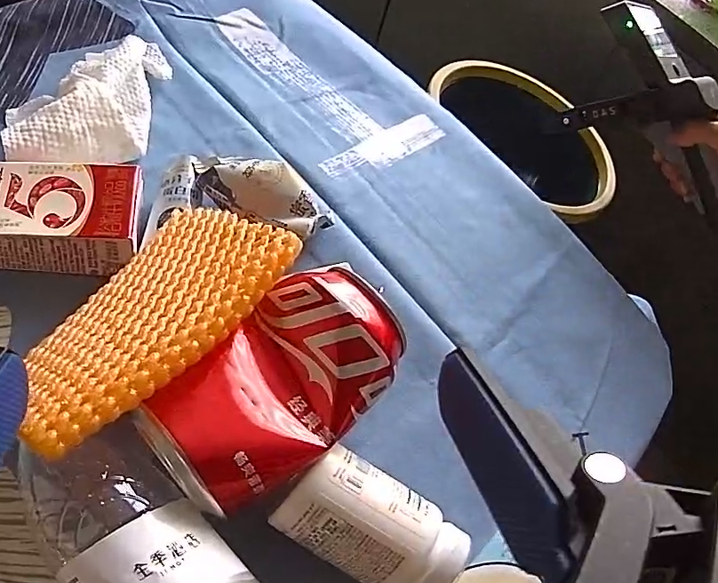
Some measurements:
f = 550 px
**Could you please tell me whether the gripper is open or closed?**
It is open.

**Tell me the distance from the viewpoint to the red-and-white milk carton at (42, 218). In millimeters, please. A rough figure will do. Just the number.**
245

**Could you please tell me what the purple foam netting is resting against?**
The foam netting is actually orange rather than purple, and it is resting against a red can.

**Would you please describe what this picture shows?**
A gripper is reaching over a blue-covered surface cluttered with a dented red can, orange foam netting, a crumpled wrapper, a red-and-white box, a white paper towel, a clear labelled bottle and a white bottle, with a yellow-rimmed bin on the dark floor beyond.

